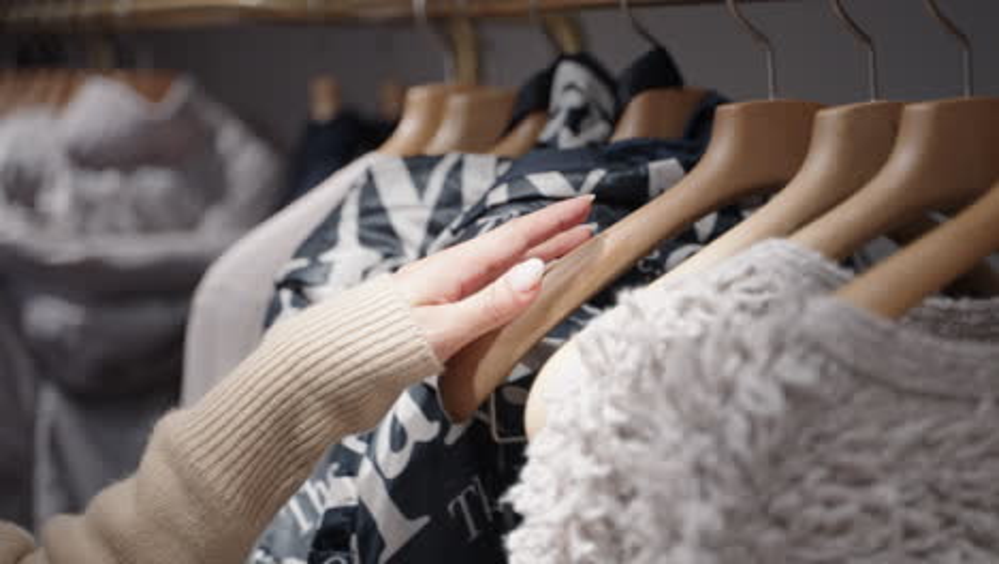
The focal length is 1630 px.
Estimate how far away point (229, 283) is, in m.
1.30
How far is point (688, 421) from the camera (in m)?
0.76
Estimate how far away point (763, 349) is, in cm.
74.8
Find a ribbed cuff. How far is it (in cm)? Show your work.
Position in the image: (302, 398)
Endpoints: (199, 483), (408, 308)
Size in pixels = √((408 − 199)² + (483 − 308)²) = 273 px
Real size ≈ 15.5 cm
Distance from the camera = focal length × real size ÷ size in pixels = 1630 × 15.5 ÷ 273 = 92.5 cm
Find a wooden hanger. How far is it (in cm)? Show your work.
Position in the image: (620, 246)
Endpoints: (445, 396), (816, 105)
Size in pixels = √((816 − 445)² + (396 − 105)²) = 472 px
Real size ≈ 27.4 cm
Distance from the camera = focal length × real size ÷ size in pixels = 1630 × 27.4 ÷ 472 = 94.6 cm
